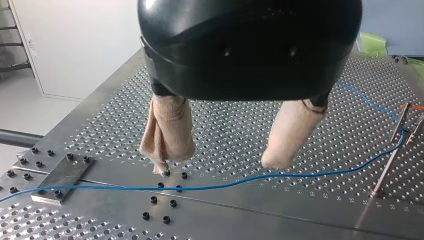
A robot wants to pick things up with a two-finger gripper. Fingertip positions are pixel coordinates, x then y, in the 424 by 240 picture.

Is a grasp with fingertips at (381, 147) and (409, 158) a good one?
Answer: Yes

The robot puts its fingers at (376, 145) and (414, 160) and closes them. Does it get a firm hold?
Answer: Yes

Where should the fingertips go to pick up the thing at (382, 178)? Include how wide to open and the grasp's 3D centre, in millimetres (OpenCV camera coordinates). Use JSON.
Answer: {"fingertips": [[385, 148], [405, 156]], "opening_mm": 28, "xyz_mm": [268, 35, 453]}

